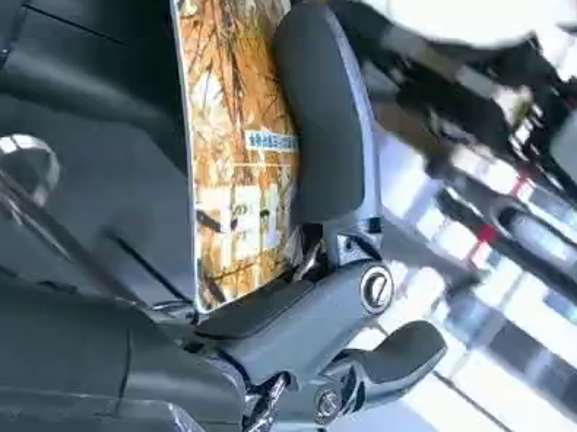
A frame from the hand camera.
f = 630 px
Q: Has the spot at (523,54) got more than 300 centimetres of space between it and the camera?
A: No.
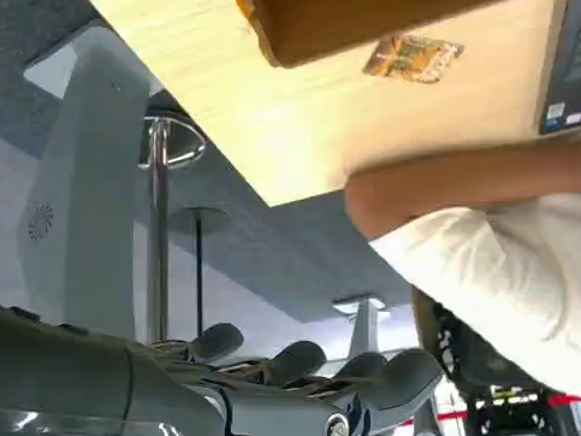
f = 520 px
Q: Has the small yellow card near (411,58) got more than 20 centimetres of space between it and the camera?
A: Yes.
